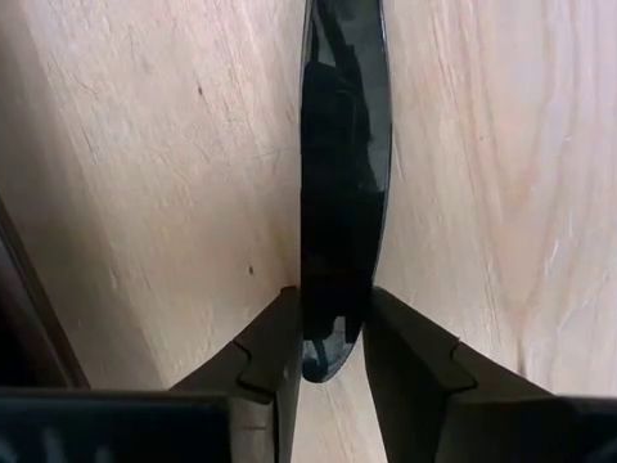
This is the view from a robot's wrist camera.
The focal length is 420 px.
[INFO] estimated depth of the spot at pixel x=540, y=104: 9.9 cm
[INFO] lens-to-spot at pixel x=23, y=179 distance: 10.6 cm
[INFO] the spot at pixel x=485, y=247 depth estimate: 10.6 cm
